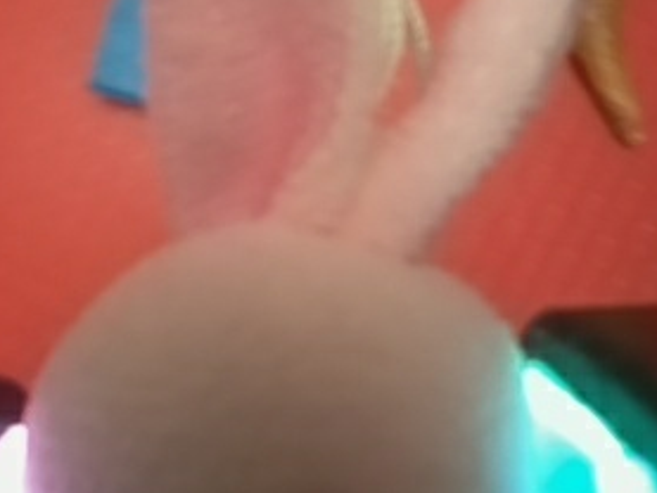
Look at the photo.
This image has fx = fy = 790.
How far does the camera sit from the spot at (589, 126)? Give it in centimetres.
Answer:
The spot at (589, 126) sits about 21.2cm away.
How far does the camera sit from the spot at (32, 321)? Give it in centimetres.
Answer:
The spot at (32, 321) sits about 20.4cm away.
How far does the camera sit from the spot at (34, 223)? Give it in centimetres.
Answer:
The spot at (34, 223) sits about 20.1cm away.
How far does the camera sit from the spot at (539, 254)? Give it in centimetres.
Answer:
The spot at (539, 254) sits about 21.4cm away.
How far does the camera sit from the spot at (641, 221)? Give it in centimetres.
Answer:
The spot at (641, 221) sits about 21.6cm away.
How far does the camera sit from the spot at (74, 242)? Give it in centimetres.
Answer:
The spot at (74, 242) sits about 20.3cm away.
